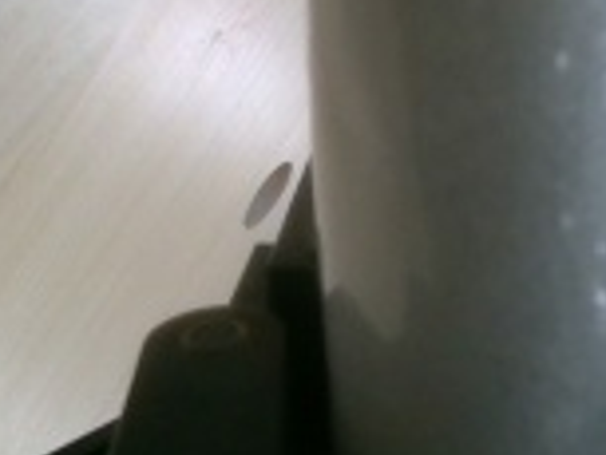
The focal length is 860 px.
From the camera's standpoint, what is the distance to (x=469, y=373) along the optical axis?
0.217 ft

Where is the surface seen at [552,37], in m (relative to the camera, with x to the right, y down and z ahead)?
(0.017, -0.013, 0.057)

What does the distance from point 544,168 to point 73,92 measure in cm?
22.1

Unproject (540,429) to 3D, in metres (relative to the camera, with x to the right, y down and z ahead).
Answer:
(0.018, 0.015, 0.066)

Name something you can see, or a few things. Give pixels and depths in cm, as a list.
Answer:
- bag (556, 61): 5.8 cm

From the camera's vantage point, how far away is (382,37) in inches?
2.45

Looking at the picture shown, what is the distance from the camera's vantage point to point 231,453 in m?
0.064

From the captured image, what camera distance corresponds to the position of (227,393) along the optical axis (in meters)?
0.070

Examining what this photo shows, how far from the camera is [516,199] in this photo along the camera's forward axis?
6.1 cm

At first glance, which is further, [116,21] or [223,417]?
[116,21]

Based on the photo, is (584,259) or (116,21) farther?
(116,21)

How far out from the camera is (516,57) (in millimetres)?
58

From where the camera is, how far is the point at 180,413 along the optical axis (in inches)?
2.70

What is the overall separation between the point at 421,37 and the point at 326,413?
3.6cm

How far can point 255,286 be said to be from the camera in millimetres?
86

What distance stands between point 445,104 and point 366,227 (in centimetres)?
1.3
